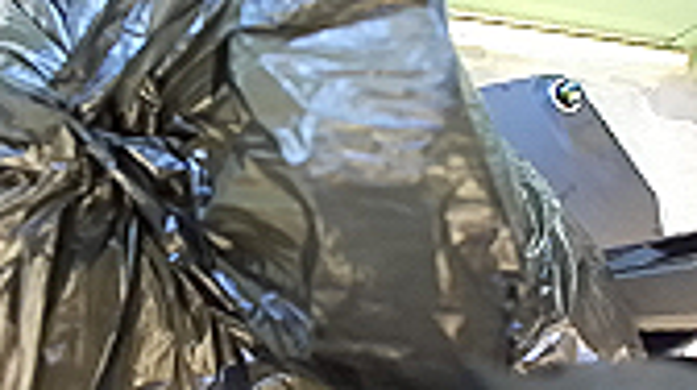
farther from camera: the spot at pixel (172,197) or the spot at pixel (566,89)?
the spot at pixel (566,89)

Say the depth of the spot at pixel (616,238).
~53.5 cm

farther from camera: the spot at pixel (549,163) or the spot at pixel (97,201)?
the spot at pixel (549,163)

